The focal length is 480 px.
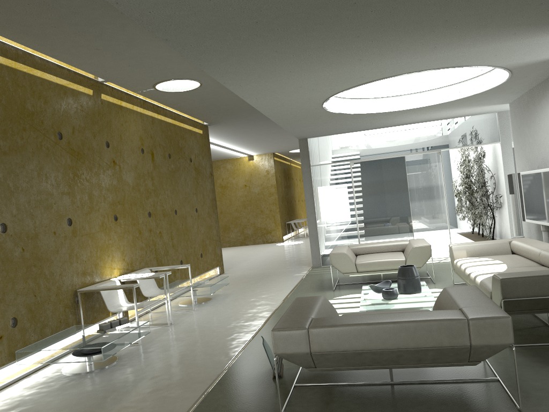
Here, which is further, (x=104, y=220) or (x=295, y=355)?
(x=104, y=220)

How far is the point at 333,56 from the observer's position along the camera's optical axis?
4425mm

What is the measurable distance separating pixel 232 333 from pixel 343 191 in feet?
16.9

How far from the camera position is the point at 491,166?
10071 millimetres

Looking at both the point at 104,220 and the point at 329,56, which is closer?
the point at 329,56

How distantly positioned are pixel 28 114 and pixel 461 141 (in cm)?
759

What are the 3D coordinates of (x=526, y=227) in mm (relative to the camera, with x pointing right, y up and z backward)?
(4321, -373, -8161)

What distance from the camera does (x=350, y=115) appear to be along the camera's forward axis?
777cm

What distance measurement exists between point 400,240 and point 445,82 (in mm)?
2573

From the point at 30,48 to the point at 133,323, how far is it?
10.1ft

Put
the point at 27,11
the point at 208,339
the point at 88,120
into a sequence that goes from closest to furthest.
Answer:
the point at 27,11, the point at 208,339, the point at 88,120

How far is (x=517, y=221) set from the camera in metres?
7.83

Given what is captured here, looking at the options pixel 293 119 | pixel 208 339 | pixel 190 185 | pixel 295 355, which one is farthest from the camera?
pixel 190 185

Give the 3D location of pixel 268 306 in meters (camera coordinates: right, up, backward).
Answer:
(-0.09, -1.39, -6.57)

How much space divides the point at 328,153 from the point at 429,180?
82.3 inches

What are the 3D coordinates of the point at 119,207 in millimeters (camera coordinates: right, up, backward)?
(-2148, -19, -6580)

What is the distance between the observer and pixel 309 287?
770 centimetres

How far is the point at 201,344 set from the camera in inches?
199

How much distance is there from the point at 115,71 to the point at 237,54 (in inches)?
104

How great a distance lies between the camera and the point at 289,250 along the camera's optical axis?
1417 centimetres

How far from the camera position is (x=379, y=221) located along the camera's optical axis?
9.64 m

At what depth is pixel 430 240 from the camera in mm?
9441

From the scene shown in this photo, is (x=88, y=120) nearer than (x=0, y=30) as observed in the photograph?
No
